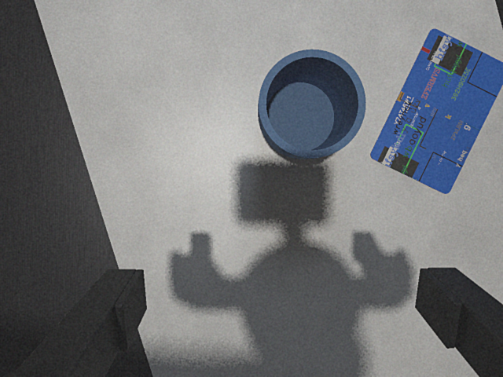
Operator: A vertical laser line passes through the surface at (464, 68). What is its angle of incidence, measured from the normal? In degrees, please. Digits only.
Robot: 0
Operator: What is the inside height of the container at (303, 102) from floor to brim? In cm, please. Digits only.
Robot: 3.9
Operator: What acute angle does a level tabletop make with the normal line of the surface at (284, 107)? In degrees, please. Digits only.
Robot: 90
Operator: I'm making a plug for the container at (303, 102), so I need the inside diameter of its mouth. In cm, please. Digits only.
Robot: 4.4
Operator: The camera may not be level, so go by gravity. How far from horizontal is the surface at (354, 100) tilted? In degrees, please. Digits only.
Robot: 88
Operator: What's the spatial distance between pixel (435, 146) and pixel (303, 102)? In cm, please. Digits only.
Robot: 8.5
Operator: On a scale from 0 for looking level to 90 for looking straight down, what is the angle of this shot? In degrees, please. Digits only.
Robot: 88
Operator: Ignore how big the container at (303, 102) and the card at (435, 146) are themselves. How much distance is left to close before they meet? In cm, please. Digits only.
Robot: 2.5
